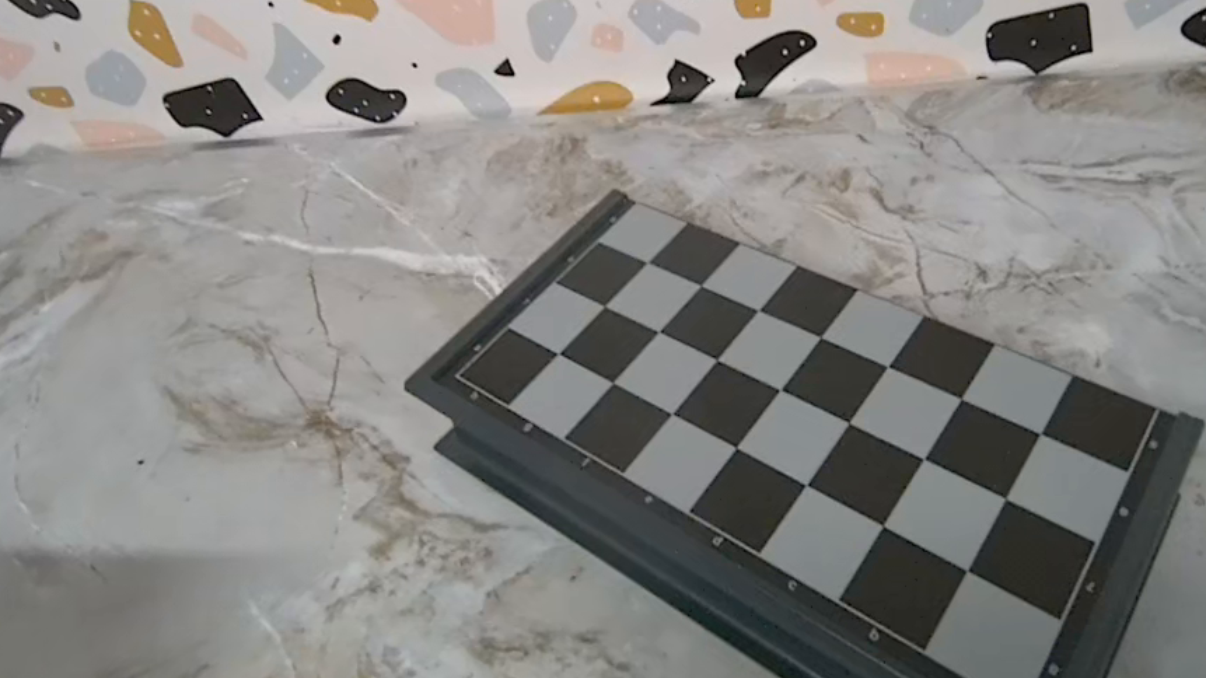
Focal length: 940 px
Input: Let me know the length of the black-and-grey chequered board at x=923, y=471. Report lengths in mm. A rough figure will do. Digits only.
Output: 226
